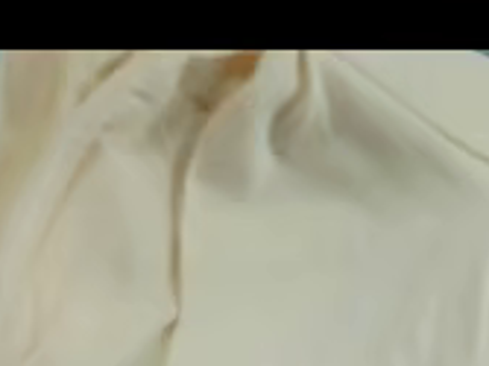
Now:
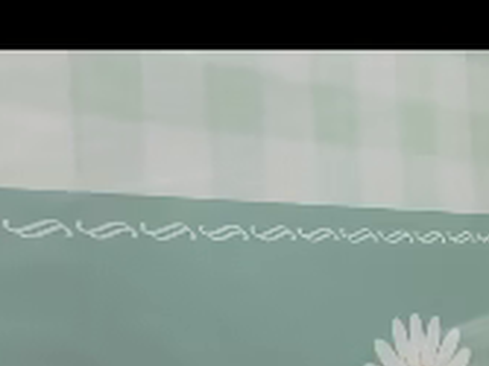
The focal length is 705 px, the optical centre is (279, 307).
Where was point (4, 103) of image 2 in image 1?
[375, 255]
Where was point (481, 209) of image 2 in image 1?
out of view
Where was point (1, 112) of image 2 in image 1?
[370, 264]
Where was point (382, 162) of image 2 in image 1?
out of view
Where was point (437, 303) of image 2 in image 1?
out of view
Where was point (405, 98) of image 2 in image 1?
out of view
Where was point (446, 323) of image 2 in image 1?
out of view
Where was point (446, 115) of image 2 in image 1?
out of view
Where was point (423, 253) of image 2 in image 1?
out of view
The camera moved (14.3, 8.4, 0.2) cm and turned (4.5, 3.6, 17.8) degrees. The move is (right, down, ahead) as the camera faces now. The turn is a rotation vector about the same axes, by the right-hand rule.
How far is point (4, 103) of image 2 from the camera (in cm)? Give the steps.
Same point in image 1: (375, 255)
Lens distortion: small
Corrected for the turn = (375, 255) rotated by (-4.5, -3.6, -17.8) degrees = (319, 290)
Disparity in x = 319 - 4 = 315 px
Pixels from centre = 319 - 279 = 40 px
Depth = (focal length * move right - pixels from centre * move ahead) / disparity = (705 * 14.3 - 40 * 0.2) / 315 = (10081.5 - 8) / 315 = 10073.5 / 315 = 32.0 cm
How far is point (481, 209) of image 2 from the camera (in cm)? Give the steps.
Same point in image 1: out of view, so can't triangulate
Estimated depth: about 52.5 cm
